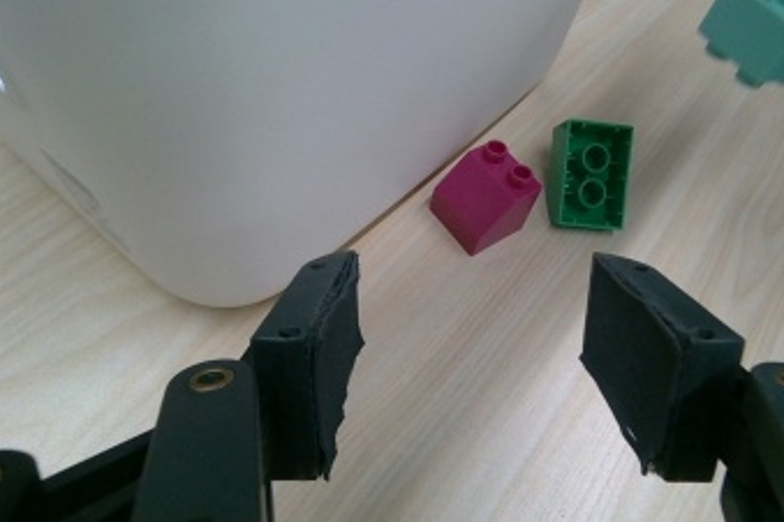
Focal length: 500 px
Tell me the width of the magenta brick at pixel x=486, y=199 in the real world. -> Maybe 40mm.
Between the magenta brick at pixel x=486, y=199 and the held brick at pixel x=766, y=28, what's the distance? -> Best guess: 107mm.
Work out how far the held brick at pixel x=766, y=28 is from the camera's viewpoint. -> Its depth is about 151mm.
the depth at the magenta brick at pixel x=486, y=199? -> It's about 208mm away.
